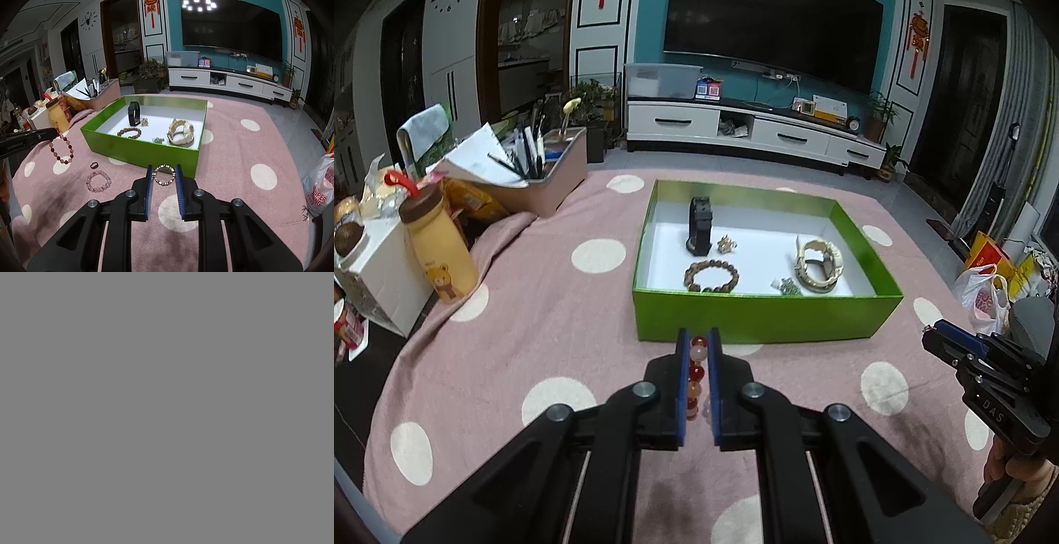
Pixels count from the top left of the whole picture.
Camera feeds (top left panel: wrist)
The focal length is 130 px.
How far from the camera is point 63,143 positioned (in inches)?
13.67

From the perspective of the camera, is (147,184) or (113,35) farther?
(113,35)

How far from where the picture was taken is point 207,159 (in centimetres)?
26.3

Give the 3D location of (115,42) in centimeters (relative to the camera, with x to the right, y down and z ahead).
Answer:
(-154.6, -288.3, 299.9)

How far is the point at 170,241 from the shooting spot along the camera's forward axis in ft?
0.463

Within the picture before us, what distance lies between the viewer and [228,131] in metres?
0.335

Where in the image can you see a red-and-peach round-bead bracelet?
(62, 149)

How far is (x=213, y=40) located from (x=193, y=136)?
1.921 metres

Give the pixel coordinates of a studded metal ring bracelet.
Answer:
(164, 175)

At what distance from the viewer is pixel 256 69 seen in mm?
1447

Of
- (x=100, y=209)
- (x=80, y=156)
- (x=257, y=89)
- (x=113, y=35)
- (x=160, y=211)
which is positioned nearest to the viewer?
(x=100, y=209)

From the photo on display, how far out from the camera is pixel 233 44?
4.455ft

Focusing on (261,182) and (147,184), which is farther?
(261,182)

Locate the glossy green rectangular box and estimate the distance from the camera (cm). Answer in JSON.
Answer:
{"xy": [144, 151], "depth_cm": 22.3}

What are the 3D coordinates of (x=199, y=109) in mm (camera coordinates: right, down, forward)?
(100, -74, 355)

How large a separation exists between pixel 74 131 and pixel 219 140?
19.62 inches

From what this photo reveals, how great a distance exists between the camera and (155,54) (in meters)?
1.871

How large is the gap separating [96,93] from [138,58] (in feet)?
12.107

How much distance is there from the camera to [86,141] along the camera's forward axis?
0.939ft

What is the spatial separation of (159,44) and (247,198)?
2.271 metres
